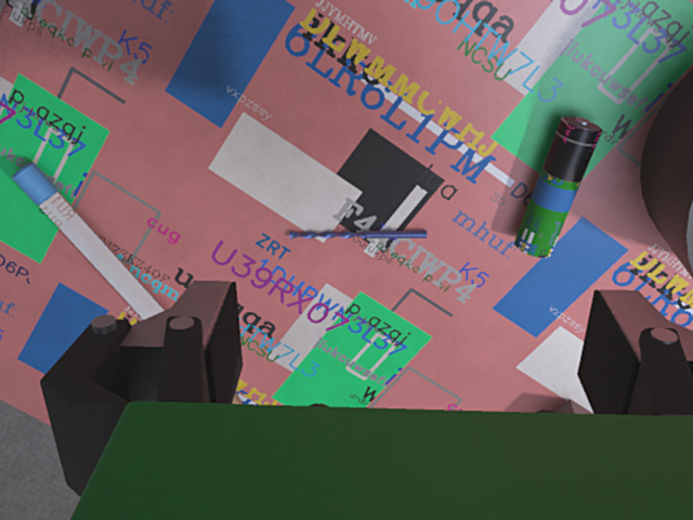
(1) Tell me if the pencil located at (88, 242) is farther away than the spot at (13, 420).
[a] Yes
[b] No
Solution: b
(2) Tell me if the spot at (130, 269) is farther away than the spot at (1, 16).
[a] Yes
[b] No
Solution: a
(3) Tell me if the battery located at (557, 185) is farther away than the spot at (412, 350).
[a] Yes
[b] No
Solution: b
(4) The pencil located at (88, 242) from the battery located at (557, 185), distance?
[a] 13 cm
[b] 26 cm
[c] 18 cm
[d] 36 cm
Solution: c
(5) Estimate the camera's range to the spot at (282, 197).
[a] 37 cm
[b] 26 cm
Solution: b
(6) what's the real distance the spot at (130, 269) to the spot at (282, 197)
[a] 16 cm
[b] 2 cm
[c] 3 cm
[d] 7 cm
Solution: d
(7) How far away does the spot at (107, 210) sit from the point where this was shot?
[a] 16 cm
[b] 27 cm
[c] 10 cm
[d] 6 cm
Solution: b
